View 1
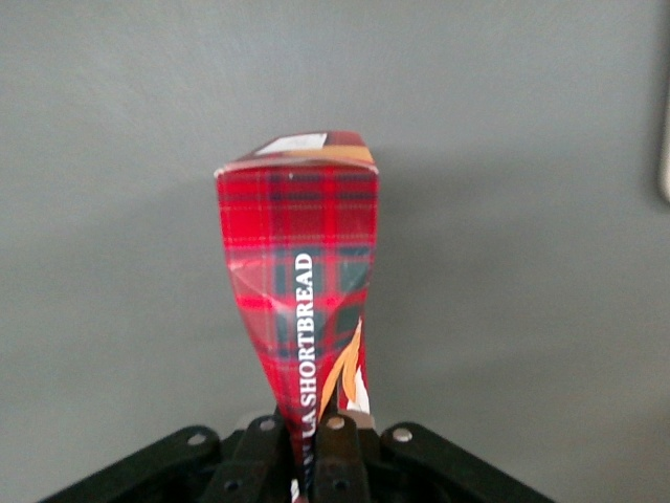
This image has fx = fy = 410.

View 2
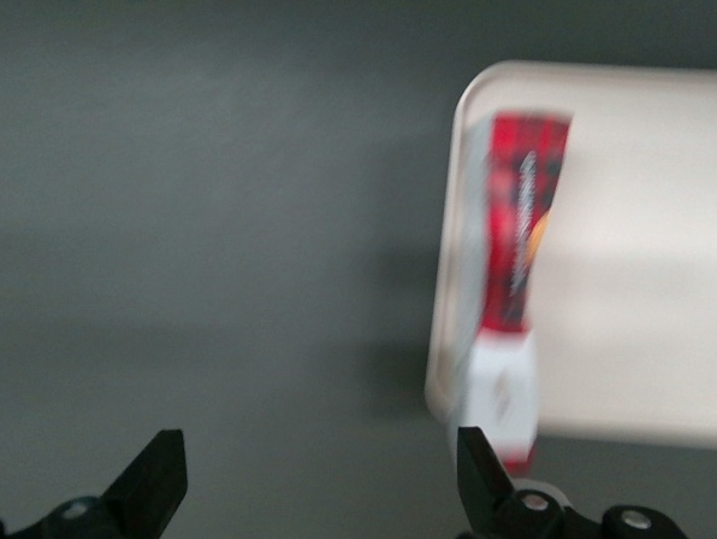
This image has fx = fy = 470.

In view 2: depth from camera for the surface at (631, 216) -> It's 35.1cm away.
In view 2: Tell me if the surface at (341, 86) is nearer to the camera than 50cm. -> yes
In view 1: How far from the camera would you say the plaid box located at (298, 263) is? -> 10.0cm, roughly.
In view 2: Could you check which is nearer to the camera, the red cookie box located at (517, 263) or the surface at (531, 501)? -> The surface at (531, 501) is in front.
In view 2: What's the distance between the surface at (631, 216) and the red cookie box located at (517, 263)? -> ~12.9cm
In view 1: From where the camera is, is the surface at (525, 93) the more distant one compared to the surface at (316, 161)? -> yes
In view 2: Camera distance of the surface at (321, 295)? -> 36.6cm.
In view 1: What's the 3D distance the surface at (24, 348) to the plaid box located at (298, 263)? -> About 32.5cm apart.
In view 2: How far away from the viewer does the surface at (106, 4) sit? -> The camera is 33.4cm from the surface at (106, 4).
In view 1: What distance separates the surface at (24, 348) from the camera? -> Depth: 31.5cm.
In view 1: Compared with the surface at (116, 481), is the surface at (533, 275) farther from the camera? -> yes
